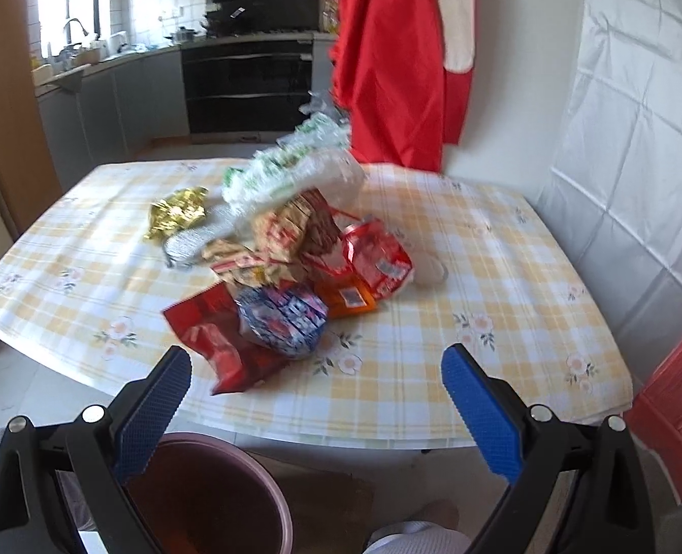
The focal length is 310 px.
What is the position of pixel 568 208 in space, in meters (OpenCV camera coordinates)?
(0.601, -0.167, 0.647)

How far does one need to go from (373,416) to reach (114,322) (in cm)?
34.7

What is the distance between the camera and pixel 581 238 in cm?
63.0

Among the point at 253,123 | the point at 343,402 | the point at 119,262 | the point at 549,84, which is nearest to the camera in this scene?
the point at 343,402

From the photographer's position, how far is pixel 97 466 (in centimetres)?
4.4

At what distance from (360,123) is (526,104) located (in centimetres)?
41.0

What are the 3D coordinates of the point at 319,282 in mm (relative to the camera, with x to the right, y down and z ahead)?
(-28, 7, 409)

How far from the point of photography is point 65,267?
1.282ft

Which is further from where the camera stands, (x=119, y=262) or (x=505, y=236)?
(x=505, y=236)

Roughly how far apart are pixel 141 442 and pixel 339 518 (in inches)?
25.11

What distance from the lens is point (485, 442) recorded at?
0.078 metres

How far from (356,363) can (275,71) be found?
1973 mm

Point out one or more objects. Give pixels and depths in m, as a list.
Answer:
- red packet (223, 343): 0.291 m
- green-white plastic bag (287, 175): 0.354 m
- blue-purple packet (284, 318): 0.348 m
- red garment (398, 49): 0.495 m
- foil tray (190, 241): 0.433 m
- pink bin (210, 516): 0.411 m

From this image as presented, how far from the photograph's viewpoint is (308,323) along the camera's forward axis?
1.125ft

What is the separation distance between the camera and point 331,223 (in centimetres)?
38.5

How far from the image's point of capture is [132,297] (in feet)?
1.216

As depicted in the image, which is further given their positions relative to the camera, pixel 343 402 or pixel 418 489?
pixel 418 489

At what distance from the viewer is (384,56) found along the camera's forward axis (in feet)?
1.673
